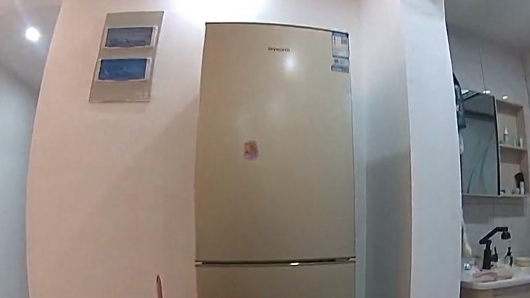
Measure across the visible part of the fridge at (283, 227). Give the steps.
Actual size: about 50.4 cm
Edges: (196, 229), (354, 227)
Size in pixels = sqrt((354 - 196)^2 + (229 - 227)^2) = 158 px
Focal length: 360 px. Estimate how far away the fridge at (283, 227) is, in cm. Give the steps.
Distance = focal length * actual size / size in pixels = 360 * 50.4 / 158 = 114.8 cm
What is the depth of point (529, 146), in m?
2.00
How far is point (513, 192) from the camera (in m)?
1.93
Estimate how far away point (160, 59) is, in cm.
153.9
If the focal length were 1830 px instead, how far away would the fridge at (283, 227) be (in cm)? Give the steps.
Distance = focal length * actual size / size in pixels = 1830 * 50.4 / 158 = 583.7 cm
